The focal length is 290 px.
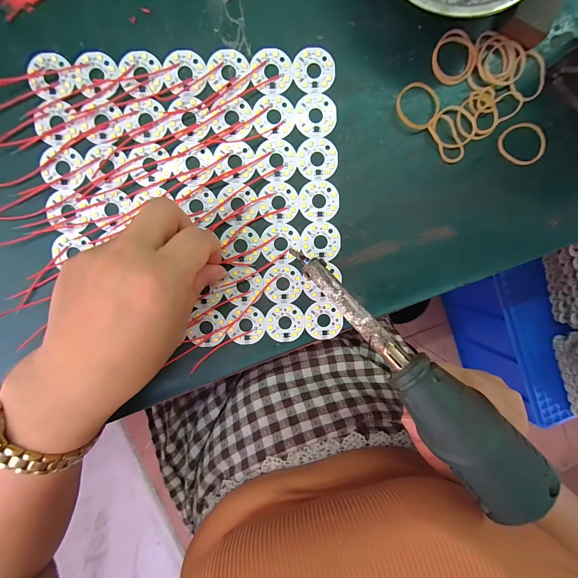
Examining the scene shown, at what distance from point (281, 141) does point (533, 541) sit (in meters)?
0.290

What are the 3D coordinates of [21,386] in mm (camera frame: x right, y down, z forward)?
(-138, 50, 148)

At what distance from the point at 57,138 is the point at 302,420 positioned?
0.993 feet

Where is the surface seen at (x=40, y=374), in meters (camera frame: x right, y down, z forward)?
(-0.129, 0.044, 0.150)

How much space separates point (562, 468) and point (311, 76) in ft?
5.227

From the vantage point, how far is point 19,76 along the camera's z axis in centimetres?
19.8

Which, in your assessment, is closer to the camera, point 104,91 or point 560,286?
point 104,91

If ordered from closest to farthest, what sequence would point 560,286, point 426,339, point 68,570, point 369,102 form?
point 369,102, point 68,570, point 560,286, point 426,339

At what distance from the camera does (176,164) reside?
8.31 inches

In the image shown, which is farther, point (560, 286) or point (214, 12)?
point (560, 286)

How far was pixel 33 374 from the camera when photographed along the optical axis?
0.491 feet

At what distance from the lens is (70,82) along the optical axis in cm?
20.1

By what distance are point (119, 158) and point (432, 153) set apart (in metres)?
0.233

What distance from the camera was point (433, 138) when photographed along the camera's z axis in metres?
0.218

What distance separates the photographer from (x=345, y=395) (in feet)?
0.952

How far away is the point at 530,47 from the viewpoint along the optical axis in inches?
8.31

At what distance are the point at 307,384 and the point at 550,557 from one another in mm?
196

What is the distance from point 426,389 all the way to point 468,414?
0.072 feet

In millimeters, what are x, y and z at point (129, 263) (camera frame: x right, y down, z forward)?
(-80, -13, 145)

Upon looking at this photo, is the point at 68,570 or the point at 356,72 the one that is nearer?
the point at 356,72

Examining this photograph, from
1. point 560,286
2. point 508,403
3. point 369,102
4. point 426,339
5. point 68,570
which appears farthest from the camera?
point 426,339

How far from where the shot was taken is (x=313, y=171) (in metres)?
0.217

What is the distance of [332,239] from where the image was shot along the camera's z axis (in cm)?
22.3
